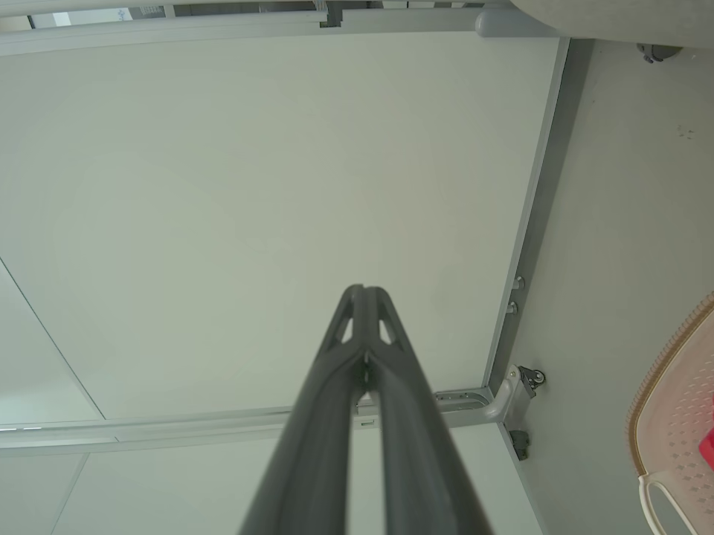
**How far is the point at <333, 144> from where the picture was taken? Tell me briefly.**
Looks like 28.0 inches.

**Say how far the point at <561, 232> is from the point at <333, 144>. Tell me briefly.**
Approximately 20.9 inches.

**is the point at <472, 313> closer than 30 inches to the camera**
no

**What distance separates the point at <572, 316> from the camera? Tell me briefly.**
Somewhere near 31.2 inches.

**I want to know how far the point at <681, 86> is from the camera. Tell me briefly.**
About 19.6 inches from the camera.

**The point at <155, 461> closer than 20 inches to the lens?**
no

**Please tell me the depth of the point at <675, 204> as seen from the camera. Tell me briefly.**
Its depth is about 20.7 inches.

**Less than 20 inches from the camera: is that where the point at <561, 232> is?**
no

